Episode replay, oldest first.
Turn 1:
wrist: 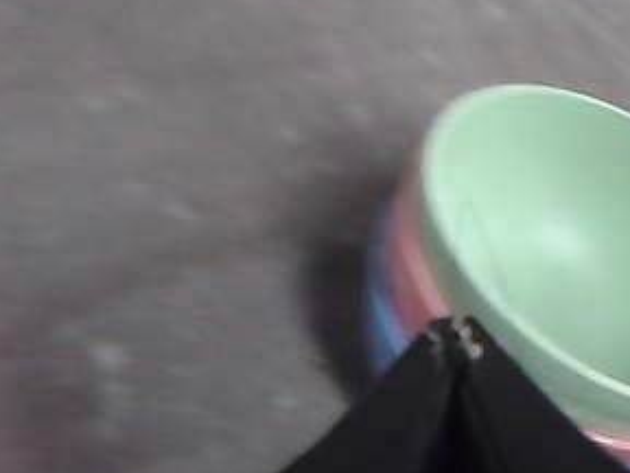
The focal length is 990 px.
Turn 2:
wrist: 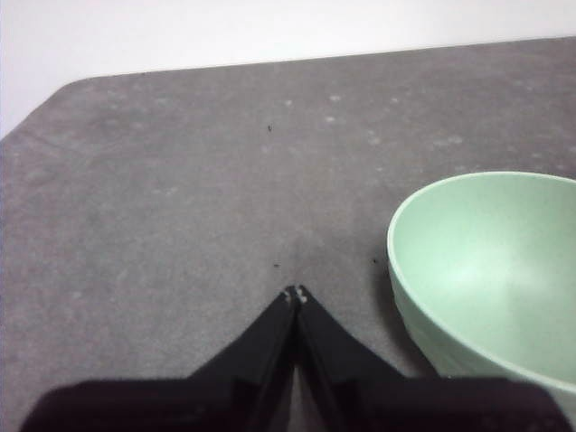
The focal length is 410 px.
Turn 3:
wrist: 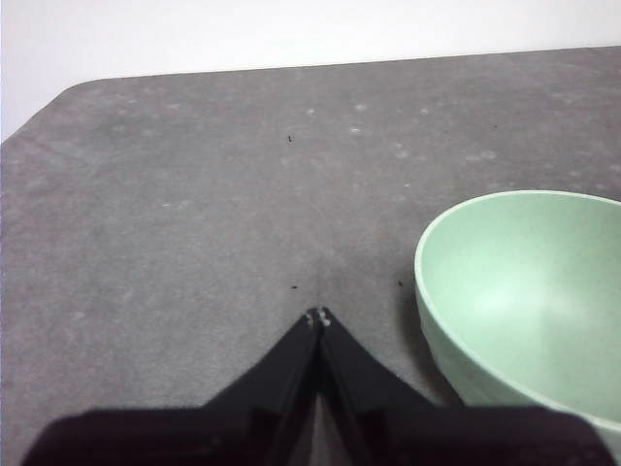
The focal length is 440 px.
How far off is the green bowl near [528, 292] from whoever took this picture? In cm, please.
26.5 centimeters
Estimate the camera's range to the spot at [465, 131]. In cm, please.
49.2 centimeters
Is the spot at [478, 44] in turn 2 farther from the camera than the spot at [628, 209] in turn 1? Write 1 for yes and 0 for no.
1
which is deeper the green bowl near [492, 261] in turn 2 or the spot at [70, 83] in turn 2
the spot at [70, 83] in turn 2
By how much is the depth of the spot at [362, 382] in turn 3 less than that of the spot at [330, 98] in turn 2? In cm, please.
47.7 centimeters
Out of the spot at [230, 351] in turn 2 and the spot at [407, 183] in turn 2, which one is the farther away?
the spot at [407, 183] in turn 2
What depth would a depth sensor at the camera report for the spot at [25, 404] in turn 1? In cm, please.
38.6 centimeters
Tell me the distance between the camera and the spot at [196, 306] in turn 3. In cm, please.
29.2 centimeters
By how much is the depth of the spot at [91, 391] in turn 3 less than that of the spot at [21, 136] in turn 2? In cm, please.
28.8 centimeters
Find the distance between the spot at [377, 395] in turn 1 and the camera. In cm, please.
10.8 centimeters
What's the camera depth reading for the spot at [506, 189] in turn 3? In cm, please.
39.1 centimeters
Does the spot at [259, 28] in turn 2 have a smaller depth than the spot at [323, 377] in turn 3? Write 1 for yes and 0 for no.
0
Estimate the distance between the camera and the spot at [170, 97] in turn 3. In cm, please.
63.0 centimeters
